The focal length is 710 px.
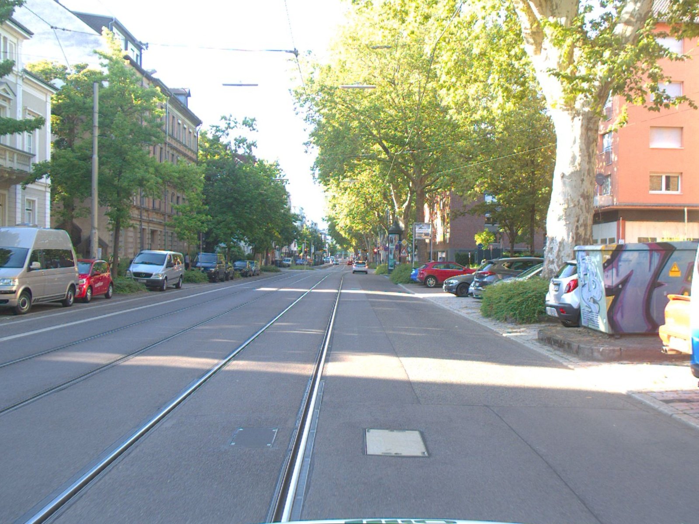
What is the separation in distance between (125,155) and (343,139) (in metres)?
20.7

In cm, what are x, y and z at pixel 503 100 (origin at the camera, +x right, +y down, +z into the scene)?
(567, -568, 2591)

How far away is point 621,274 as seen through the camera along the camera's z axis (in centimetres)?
1214

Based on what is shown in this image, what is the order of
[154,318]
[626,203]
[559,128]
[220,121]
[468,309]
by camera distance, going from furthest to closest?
1. [220,121]
2. [626,203]
3. [468,309]
4. [559,128]
5. [154,318]

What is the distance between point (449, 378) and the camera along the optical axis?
9.39m

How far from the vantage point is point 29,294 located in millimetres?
20267

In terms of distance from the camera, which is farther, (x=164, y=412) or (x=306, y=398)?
(x=306, y=398)

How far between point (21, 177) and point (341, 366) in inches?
1093

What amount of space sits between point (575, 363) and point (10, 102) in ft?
98.5

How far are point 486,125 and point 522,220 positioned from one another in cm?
990

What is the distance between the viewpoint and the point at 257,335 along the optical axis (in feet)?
47.2

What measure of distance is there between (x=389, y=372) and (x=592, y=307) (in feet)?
17.2

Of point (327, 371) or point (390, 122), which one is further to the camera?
point (390, 122)

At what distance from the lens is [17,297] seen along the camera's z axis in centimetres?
1958

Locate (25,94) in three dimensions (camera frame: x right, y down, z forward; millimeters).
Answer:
(-15848, -7808, 34793)

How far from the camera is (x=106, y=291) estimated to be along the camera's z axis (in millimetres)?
27367

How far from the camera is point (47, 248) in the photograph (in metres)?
21.6

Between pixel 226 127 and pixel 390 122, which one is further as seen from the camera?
pixel 226 127

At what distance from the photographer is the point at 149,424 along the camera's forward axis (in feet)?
21.7

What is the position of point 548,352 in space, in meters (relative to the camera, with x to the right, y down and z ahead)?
(3.54, 1.54, 12.48)

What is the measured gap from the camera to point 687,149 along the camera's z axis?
148 ft

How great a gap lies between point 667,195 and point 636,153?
3.26 meters

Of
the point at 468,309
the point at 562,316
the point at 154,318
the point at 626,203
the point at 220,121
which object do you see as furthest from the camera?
the point at 220,121
